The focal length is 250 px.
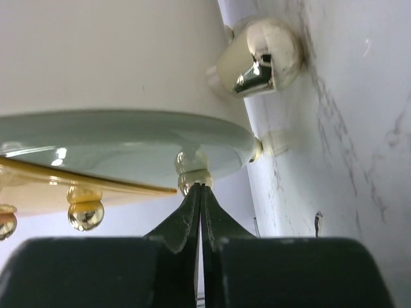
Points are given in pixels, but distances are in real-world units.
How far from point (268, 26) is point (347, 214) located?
0.064m

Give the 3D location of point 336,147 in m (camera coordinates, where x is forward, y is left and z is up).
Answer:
(0.078, -0.041, 0.002)

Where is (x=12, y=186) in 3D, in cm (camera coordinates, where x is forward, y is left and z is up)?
(10.8, 8.3, -1.4)

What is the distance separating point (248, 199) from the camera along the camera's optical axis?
0.628 meters

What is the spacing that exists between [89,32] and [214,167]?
0.089 meters

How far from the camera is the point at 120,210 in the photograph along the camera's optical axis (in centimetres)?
62.7

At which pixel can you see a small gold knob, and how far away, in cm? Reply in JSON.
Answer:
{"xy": [192, 181], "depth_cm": 14.2}

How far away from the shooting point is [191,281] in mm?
55

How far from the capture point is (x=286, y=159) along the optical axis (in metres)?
0.151

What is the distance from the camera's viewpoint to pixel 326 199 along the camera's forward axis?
3.79 inches

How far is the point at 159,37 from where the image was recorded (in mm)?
85

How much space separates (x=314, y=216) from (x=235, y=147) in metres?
0.050

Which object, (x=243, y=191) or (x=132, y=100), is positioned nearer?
(x=132, y=100)

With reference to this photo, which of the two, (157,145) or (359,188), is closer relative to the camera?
(359,188)

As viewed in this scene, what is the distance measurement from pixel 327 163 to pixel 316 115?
1.7 centimetres

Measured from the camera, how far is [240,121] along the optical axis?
0.107 m

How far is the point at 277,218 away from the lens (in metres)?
0.242
